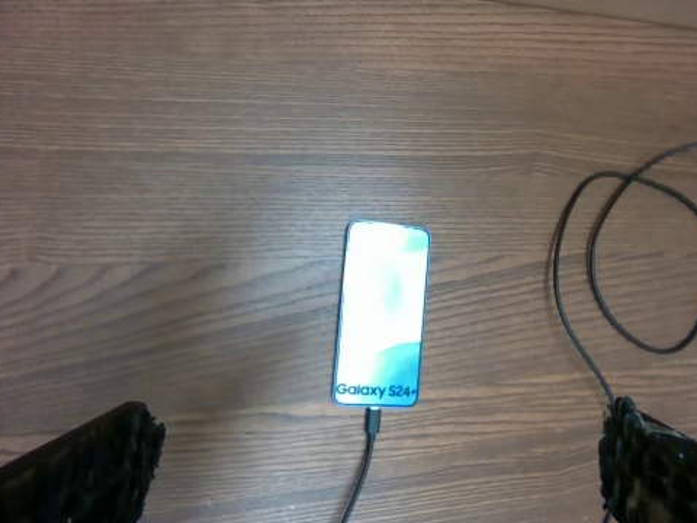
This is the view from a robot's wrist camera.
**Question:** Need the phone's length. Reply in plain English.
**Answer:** 158 millimeters end to end.

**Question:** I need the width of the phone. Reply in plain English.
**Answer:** Roughly 73 millimeters.

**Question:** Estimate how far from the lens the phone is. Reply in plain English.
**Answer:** Roughly 416 millimeters.

